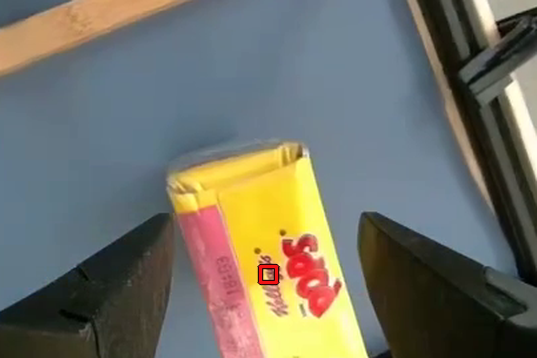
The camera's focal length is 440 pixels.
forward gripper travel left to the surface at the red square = 16mm
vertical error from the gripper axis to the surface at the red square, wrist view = 23mm down
